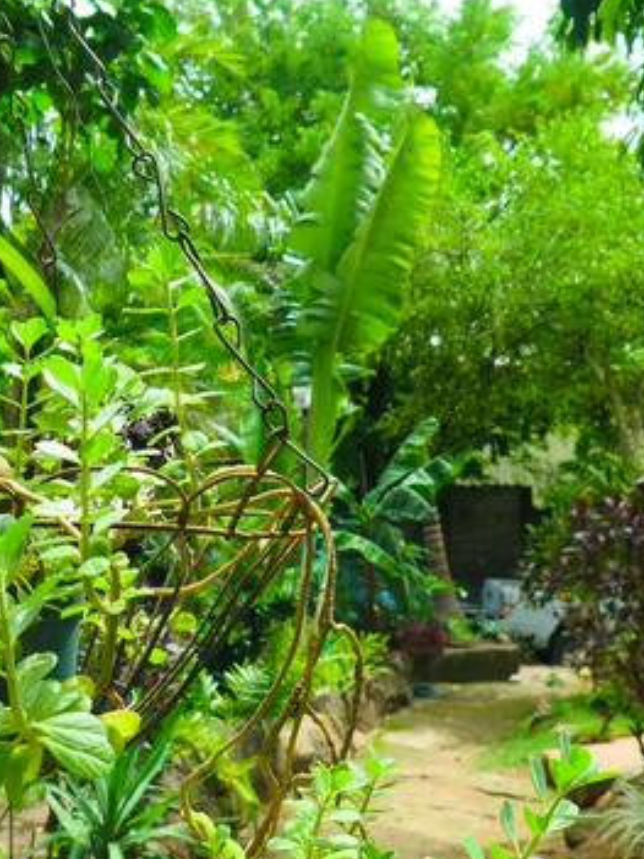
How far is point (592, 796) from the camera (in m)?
4.785
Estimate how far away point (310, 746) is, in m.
5.754
